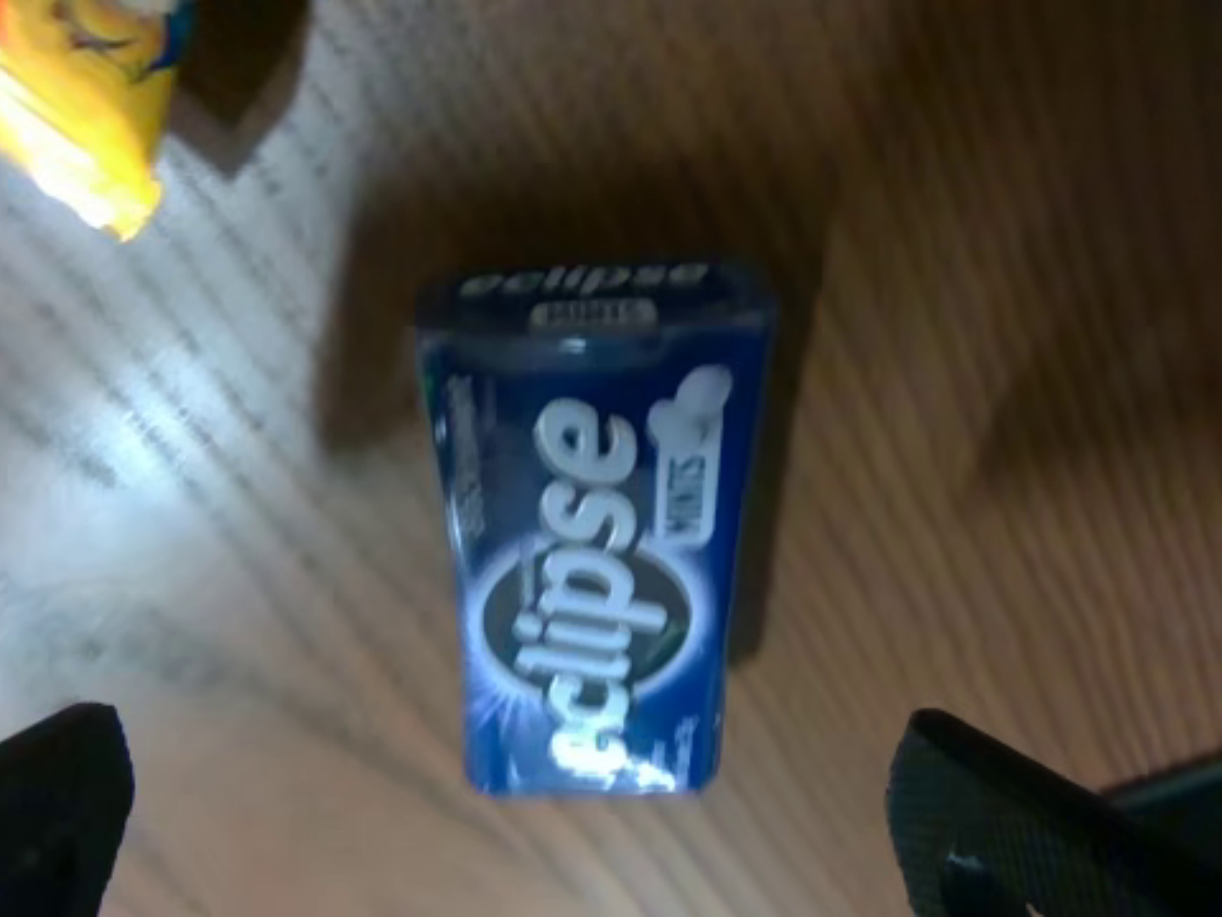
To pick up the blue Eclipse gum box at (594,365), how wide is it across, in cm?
approx. 3cm

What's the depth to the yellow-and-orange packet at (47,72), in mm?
approx. 70mm

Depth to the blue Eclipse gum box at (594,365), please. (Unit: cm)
approx. 9cm

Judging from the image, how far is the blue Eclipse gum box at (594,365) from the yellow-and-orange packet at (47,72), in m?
approx. 0.06m

